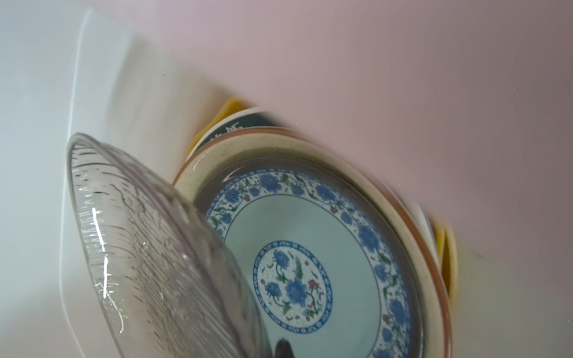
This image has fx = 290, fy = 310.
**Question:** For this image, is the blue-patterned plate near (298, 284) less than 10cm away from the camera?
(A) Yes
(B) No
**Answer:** (B) No

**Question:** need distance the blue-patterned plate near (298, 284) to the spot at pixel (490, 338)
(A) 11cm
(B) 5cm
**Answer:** (A) 11cm

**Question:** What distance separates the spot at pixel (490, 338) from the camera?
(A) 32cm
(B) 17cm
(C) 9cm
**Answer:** (B) 17cm

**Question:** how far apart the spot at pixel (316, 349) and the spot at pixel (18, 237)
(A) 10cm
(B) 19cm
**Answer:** (B) 19cm

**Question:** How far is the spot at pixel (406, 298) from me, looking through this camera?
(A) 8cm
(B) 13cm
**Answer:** (B) 13cm

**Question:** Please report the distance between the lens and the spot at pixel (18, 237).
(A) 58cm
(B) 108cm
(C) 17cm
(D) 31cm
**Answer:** (C) 17cm

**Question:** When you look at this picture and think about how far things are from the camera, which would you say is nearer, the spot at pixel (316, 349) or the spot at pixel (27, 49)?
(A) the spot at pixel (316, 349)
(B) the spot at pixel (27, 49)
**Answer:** (B) the spot at pixel (27, 49)

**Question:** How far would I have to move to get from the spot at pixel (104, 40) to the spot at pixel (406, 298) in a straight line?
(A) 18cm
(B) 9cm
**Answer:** (A) 18cm

